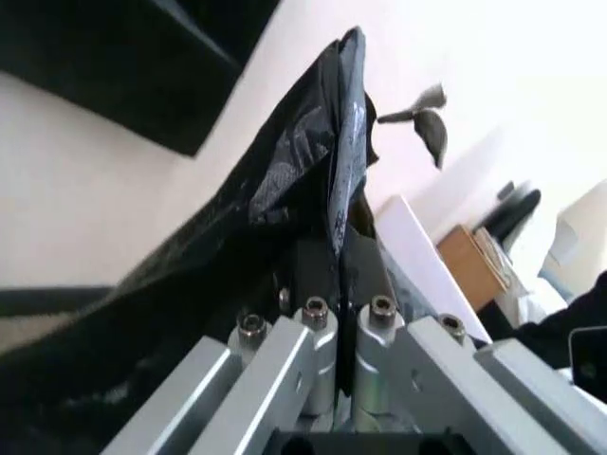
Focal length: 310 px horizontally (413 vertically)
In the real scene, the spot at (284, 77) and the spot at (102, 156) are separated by 26.2 centimetres, point to point.
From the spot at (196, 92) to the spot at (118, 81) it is 8.1 centimetres.
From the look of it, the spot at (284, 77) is 46.5 centimetres from the camera.
